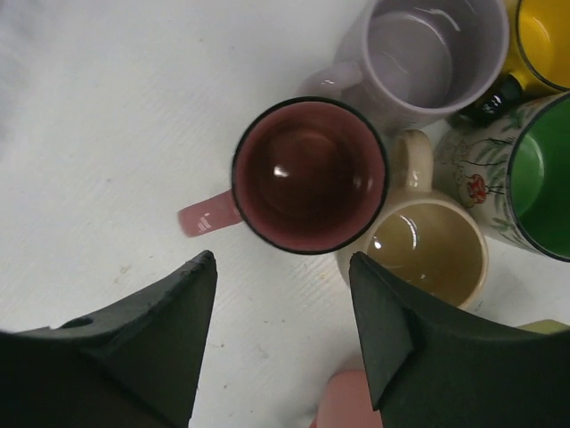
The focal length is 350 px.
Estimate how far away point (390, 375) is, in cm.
9.0
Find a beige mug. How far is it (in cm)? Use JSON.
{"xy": [424, 238], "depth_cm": 28.8}
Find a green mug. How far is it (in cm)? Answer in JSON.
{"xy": [503, 169], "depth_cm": 20.1}
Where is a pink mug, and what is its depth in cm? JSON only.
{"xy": [309, 167], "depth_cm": 29.9}
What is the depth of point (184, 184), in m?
0.31
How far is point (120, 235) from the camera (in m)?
0.31
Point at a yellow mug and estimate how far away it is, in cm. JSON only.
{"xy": [539, 36], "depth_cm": 28.3}
